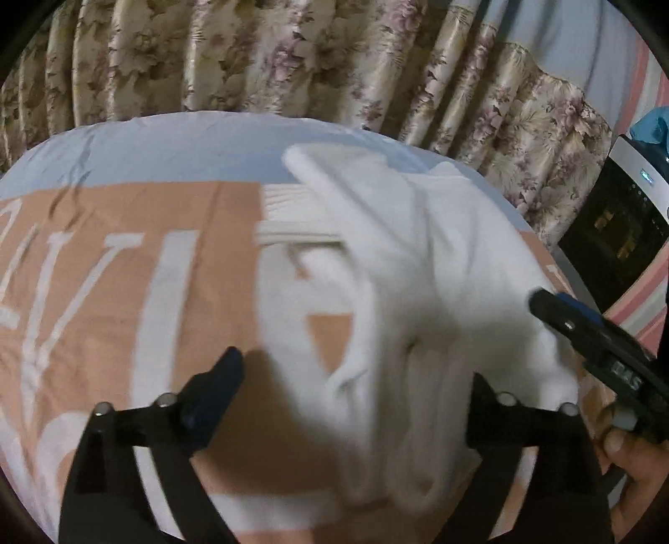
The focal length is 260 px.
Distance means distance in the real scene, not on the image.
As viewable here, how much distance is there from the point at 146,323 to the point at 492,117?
791mm

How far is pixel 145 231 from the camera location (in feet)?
0.515

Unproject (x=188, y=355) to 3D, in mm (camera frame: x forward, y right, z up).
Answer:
(114, -76, -42)

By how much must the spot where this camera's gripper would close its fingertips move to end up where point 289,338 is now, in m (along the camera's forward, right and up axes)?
(0.005, -0.024, 0.000)

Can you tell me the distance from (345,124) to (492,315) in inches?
23.70

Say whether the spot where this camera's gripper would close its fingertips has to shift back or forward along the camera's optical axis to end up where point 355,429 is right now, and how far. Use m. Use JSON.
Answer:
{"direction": "back", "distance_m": 0.023}

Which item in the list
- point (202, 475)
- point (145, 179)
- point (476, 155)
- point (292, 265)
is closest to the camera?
point (202, 475)

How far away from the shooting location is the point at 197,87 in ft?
1.389

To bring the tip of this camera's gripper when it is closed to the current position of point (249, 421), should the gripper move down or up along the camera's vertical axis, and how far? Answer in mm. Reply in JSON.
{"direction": "down", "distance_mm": 34}

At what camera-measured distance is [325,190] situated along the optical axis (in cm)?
14.5

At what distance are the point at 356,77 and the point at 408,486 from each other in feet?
2.298

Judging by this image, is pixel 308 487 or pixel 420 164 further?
pixel 420 164

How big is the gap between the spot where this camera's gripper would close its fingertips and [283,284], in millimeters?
51

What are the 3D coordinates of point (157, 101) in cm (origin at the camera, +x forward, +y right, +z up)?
(43.8, -46.9, 45.8)

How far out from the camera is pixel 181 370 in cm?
10.7

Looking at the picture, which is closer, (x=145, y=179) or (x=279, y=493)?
(x=279, y=493)

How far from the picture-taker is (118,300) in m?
0.117

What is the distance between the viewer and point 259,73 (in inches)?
18.50

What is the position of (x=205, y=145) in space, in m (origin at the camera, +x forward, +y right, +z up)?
(0.260, -0.159, 0.158)

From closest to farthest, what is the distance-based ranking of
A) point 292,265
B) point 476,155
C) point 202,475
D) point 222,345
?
1. point 202,475
2. point 222,345
3. point 292,265
4. point 476,155

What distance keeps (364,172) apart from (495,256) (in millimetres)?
114

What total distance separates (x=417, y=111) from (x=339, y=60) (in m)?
0.236

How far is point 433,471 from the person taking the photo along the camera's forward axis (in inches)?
3.76

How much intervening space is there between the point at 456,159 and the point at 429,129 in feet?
0.451

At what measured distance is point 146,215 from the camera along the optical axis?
0.168 meters

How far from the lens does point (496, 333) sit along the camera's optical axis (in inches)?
5.12

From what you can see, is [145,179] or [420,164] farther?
[420,164]
